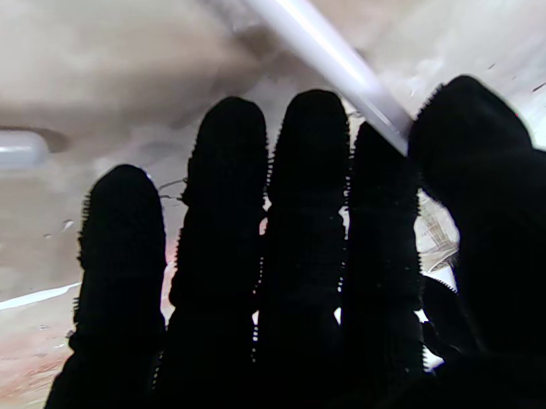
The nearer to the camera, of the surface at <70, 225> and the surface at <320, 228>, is the surface at <320, 228>.
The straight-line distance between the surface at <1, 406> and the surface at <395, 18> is 16.2 inches.
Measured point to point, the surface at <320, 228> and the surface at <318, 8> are 2.1 inches apart.
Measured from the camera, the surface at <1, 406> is 12.4 inches away.
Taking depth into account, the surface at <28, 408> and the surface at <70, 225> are 14.5 inches apart.
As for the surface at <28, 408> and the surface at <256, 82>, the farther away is the surface at <28, 408>.
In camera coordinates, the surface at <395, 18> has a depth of 3.7 inches.
